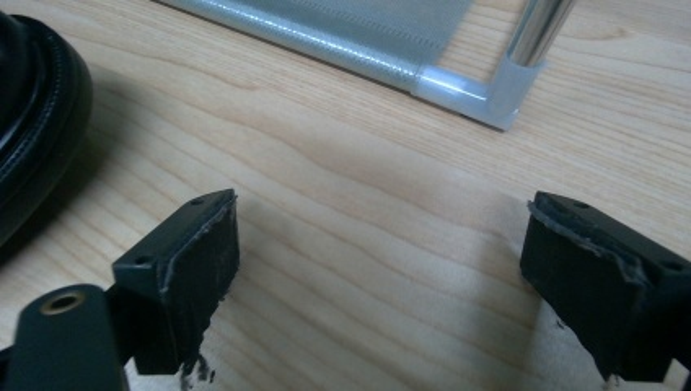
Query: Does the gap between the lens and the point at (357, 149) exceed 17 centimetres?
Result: No.
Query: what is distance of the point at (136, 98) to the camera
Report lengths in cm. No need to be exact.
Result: 13 centimetres.
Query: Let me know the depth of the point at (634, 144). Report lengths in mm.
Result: 120 millimetres or so.
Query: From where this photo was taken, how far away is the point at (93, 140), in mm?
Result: 122 millimetres, roughly.
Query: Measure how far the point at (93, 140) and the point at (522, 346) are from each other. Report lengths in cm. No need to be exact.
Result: 15 centimetres or so.
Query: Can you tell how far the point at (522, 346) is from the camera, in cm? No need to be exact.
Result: The depth is 9 centimetres.
